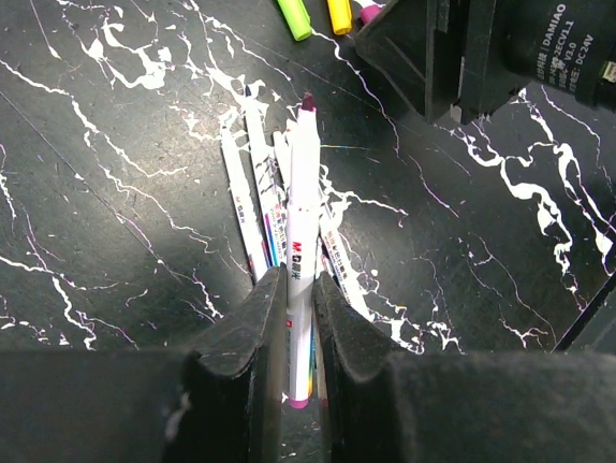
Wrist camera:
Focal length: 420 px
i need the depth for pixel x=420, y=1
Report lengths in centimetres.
18.9
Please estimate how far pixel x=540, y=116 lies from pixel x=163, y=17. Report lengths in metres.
0.260
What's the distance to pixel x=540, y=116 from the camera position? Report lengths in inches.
11.9
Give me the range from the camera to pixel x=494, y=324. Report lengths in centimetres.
29.3
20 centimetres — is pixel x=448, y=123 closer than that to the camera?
No.
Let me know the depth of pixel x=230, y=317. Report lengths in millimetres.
101
